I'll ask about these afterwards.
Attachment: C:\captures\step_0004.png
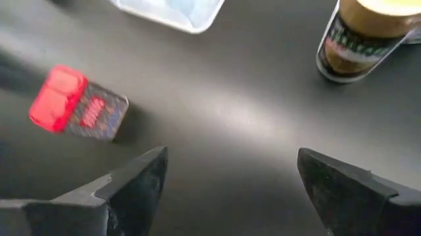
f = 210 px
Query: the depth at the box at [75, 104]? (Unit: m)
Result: roughly 0.220 m
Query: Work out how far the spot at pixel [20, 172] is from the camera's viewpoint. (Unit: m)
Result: roughly 0.308 m
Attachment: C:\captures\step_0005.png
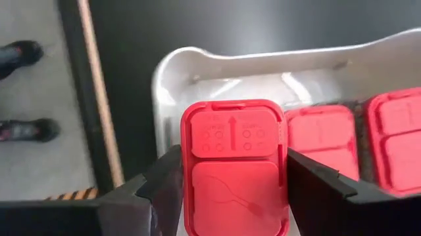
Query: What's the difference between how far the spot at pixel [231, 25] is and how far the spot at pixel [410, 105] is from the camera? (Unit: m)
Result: roughly 0.078 m
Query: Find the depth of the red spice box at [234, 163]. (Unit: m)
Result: roughly 0.086 m
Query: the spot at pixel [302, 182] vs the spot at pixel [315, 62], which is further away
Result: the spot at pixel [315, 62]
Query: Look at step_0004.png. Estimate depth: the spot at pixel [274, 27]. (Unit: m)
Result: roughly 0.267 m
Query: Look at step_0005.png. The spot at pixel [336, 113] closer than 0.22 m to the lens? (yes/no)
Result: yes
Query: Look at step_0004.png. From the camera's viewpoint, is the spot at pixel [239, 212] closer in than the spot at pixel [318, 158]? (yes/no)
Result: no
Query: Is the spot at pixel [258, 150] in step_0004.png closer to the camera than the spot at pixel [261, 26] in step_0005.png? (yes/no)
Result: no
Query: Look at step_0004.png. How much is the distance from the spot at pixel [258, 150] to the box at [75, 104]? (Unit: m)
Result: roughly 0.202 m
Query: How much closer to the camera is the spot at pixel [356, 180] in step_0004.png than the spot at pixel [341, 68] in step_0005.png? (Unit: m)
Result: 0.140 m
